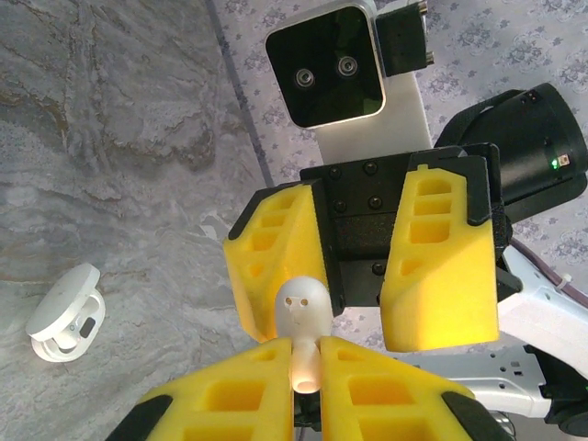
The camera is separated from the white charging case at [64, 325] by 23.0 cm.
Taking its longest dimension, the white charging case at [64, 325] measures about 7.0 cm.
